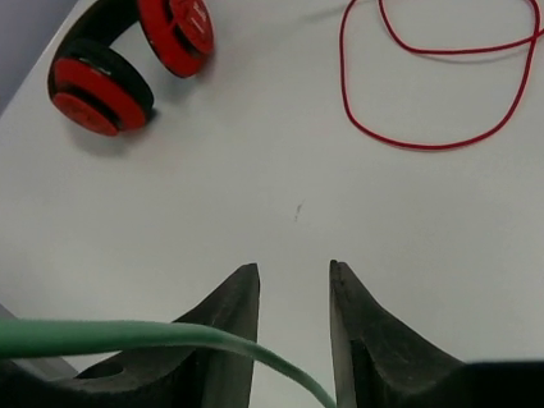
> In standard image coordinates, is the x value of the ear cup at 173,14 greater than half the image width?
no
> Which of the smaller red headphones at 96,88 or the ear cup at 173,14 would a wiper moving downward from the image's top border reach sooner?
the ear cup
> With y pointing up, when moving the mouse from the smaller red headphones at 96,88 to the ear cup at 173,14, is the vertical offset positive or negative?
positive
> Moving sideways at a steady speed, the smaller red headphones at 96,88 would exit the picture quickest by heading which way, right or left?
left
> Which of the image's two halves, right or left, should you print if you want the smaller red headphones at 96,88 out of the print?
right
